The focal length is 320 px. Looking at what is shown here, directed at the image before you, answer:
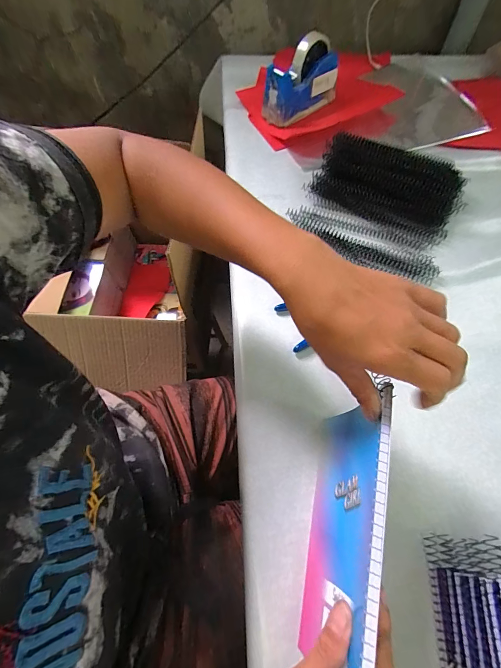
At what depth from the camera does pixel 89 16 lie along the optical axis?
28.53 inches

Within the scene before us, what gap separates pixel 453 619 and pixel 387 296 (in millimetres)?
285

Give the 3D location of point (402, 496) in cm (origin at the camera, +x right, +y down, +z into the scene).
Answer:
(16.0, 16.8, 32.9)

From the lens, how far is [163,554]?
14.65 inches

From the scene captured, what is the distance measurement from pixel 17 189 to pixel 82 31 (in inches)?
34.38

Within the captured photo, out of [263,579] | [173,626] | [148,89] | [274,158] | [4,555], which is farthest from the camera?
[148,89]

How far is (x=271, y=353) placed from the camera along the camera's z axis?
1.324 feet

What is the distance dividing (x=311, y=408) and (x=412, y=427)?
117mm

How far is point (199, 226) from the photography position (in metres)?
0.254

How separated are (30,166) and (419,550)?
442 millimetres

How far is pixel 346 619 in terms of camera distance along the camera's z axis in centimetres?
20.0

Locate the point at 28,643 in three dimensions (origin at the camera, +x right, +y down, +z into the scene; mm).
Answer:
(-124, 175, 192)

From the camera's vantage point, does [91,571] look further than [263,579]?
No

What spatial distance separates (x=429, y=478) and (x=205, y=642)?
29.9cm

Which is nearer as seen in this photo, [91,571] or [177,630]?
[91,571]

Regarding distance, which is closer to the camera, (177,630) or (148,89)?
(177,630)

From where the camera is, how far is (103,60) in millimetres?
799

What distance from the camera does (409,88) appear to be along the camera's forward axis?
796mm

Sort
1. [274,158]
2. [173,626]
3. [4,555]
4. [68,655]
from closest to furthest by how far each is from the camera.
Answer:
[4,555] < [68,655] < [173,626] < [274,158]

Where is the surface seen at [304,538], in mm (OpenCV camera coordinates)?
(55, 198, 314)

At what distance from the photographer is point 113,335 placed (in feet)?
1.901

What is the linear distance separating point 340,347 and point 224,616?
35.4 centimetres

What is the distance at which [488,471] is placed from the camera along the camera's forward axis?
338mm
